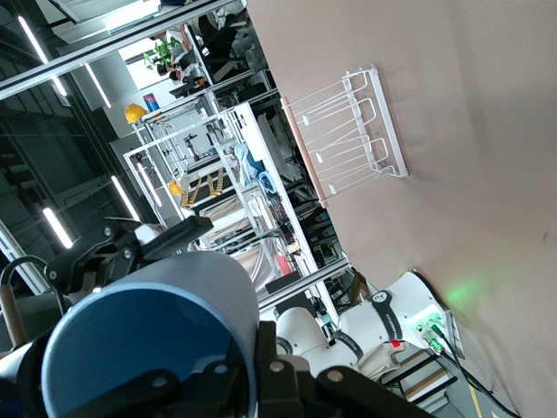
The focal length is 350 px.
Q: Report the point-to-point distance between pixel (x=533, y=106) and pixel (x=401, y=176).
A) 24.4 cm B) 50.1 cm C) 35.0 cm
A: C
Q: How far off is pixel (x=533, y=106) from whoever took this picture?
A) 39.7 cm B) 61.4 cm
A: A
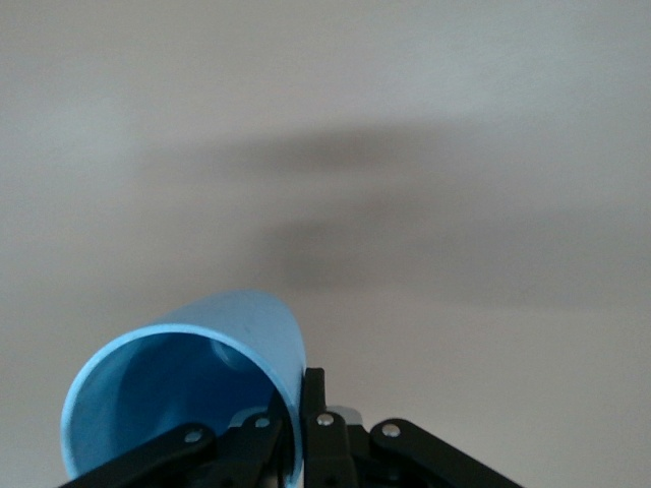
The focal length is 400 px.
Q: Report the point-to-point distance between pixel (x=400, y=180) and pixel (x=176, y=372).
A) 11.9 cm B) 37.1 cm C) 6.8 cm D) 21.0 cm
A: D
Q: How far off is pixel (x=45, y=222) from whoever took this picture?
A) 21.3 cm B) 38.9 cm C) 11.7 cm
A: B
